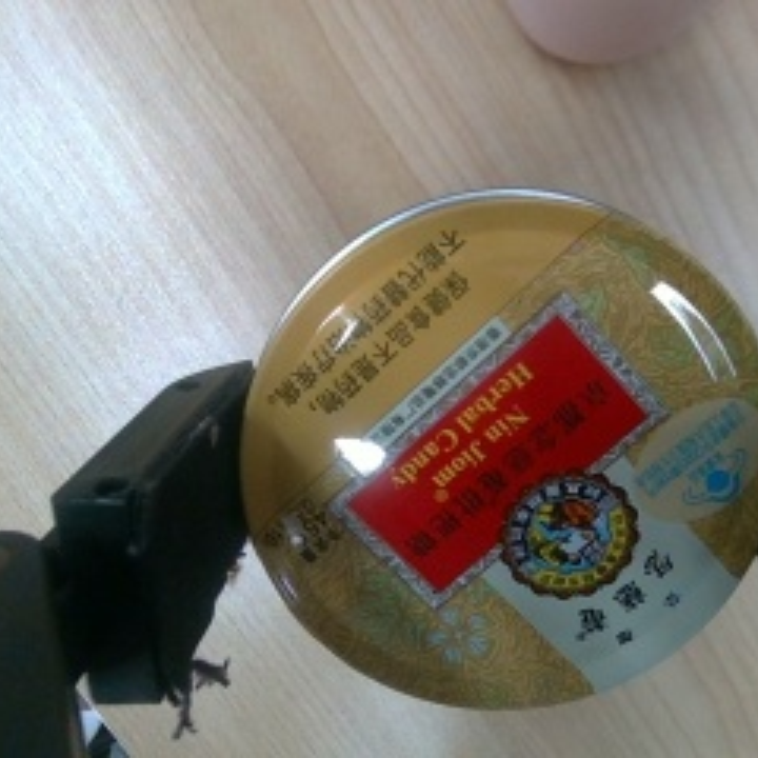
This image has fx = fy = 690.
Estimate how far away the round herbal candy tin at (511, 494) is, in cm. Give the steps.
Real size ~ 6.4 cm
Opposite edges: (511, 191), (511, 705)
Size in pixels = 705 - 191 = 514 px
Depth = focal length * real size / size in pixels = 690 * 6.4 / 514 = 8.6 cm
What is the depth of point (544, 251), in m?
0.077
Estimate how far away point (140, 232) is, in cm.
15.7
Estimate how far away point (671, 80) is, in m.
0.160
